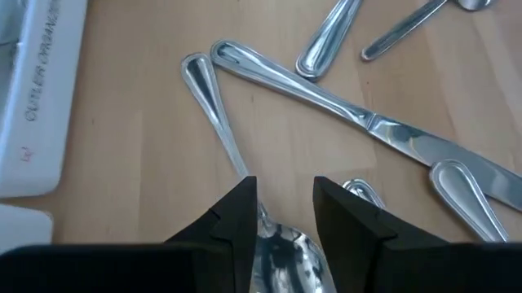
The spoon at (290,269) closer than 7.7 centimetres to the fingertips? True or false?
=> True.
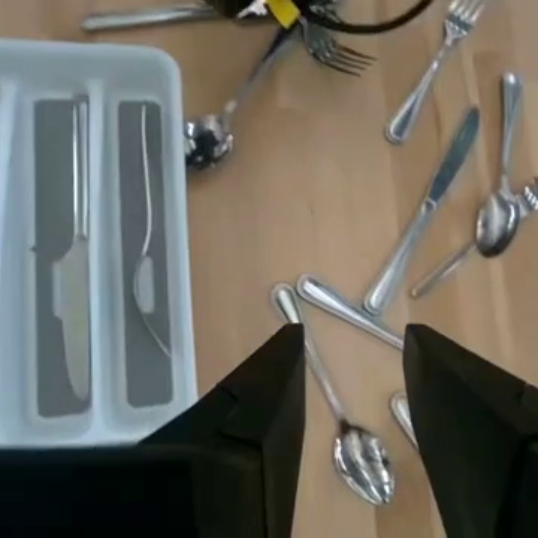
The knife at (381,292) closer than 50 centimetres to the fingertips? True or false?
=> True.
